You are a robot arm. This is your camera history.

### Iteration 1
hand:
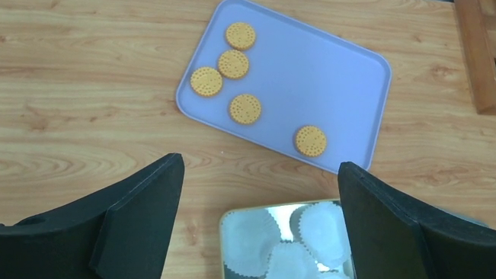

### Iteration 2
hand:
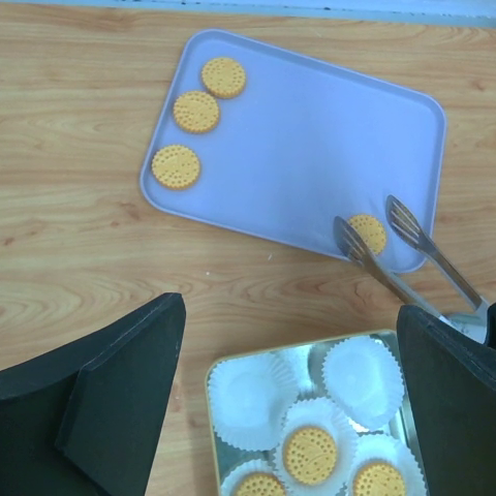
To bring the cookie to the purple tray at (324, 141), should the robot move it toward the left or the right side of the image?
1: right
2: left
1
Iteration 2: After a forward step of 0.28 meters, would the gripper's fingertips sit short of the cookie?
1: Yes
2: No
1
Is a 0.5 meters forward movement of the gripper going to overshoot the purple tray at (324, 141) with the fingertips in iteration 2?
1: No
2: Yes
2
